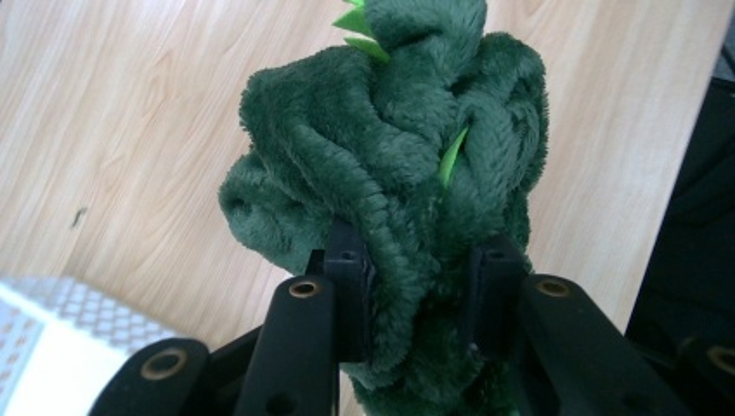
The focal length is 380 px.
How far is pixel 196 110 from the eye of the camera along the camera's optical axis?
1.031ft

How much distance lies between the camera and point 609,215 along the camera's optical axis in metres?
0.265

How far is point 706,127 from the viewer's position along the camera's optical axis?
330 millimetres

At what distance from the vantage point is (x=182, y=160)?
311 millimetres

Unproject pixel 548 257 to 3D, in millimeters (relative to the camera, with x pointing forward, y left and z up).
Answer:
(266, -128, -35)

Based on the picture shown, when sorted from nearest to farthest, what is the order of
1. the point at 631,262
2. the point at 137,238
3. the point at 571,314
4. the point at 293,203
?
1. the point at 571,314
2. the point at 293,203
3. the point at 631,262
4. the point at 137,238

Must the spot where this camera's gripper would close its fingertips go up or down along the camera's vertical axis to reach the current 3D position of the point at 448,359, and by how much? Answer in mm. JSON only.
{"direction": "down", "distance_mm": 25}

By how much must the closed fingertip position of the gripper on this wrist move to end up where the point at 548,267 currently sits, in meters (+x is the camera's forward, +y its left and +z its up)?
(0.152, -0.119, -0.035)

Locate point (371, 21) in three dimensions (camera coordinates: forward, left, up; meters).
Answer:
(0.081, -0.001, 0.040)

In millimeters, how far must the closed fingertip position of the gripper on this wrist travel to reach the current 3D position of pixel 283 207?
35

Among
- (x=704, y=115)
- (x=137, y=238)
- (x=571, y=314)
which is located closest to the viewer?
(x=571, y=314)

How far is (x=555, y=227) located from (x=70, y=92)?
0.421 m

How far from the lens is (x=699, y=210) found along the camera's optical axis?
1.026 ft

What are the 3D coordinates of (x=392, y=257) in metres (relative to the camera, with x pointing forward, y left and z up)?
(0.076, -0.005, -0.010)

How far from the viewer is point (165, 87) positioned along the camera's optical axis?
12.62 inches

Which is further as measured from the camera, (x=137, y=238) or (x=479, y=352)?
(x=137, y=238)

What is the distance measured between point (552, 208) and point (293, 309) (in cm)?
25.1

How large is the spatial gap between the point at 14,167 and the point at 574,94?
0.472m

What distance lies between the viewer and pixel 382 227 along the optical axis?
3.00 inches

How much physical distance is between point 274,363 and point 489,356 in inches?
1.80

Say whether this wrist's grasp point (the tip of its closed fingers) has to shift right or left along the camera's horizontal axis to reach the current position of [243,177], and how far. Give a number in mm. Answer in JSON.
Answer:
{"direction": "left", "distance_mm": 44}

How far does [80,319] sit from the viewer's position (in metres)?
0.241

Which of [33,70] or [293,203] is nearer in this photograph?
[293,203]

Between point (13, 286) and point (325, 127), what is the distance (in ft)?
0.929

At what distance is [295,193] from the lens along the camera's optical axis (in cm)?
9.4

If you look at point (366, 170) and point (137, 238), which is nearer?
point (366, 170)

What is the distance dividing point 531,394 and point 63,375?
0.380 m
